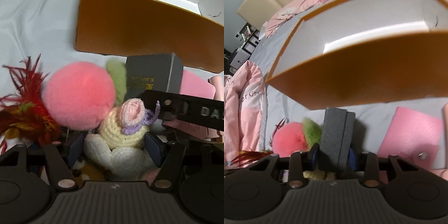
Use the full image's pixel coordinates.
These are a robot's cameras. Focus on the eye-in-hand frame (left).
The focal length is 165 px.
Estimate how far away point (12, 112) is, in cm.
14.2
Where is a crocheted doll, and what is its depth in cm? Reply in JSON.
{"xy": [125, 130], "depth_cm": 12.7}
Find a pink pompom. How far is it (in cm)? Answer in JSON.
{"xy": [79, 95], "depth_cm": 14.9}
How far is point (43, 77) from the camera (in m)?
0.205
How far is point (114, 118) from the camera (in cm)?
13.6
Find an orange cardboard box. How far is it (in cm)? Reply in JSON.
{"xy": [158, 37], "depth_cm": 20.7}
